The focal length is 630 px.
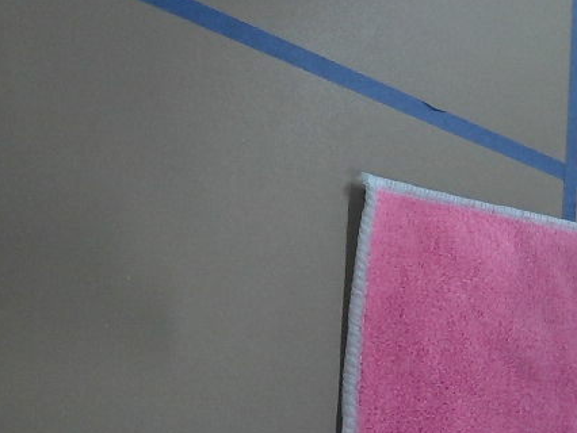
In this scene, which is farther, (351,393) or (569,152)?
(569,152)

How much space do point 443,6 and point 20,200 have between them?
231 millimetres

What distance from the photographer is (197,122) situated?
10.17 inches

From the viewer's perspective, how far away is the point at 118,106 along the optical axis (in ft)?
0.804

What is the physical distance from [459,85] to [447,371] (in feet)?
0.472

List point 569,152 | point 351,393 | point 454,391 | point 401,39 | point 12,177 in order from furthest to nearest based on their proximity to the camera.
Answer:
point 569,152 > point 401,39 > point 454,391 > point 351,393 > point 12,177

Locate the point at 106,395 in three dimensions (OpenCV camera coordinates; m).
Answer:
(-0.066, 0.065, 0.226)

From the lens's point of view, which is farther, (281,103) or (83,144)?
(281,103)

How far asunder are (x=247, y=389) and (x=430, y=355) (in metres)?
0.089

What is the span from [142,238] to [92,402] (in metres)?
0.062

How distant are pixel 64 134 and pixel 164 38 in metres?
0.059

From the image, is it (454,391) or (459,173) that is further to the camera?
(459,173)

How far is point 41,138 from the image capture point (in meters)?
0.230

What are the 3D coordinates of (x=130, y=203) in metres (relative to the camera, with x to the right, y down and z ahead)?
(-0.061, -0.005, 0.241)

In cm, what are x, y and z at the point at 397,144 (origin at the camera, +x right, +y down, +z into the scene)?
(5.2, -3.5, 30.2)

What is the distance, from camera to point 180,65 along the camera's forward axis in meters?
0.260

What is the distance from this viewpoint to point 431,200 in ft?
0.997

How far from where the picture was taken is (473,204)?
0.315 metres

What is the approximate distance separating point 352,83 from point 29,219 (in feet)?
0.513

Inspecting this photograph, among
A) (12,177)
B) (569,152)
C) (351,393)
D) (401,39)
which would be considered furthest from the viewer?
(569,152)

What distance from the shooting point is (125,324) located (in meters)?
0.233

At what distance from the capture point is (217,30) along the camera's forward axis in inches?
10.60

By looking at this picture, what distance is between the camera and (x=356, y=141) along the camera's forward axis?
292 mm
